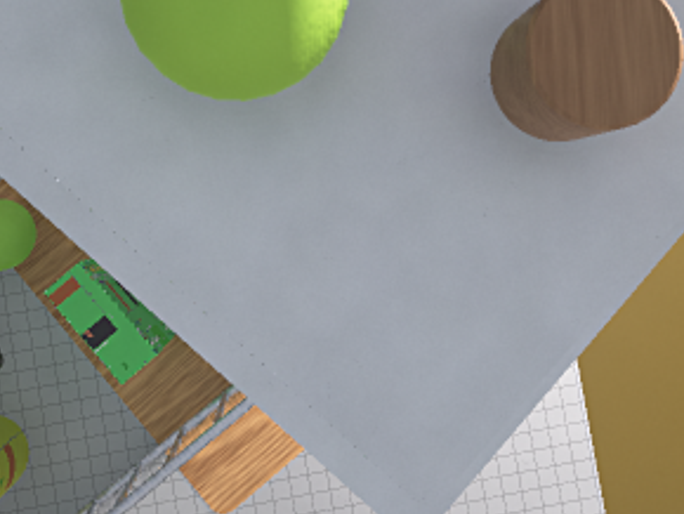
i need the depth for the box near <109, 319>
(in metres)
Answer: 0.795
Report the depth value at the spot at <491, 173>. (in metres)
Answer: 0.335
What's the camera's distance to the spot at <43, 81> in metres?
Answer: 0.326
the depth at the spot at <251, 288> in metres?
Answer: 0.333
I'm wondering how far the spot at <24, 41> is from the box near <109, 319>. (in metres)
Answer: 0.490
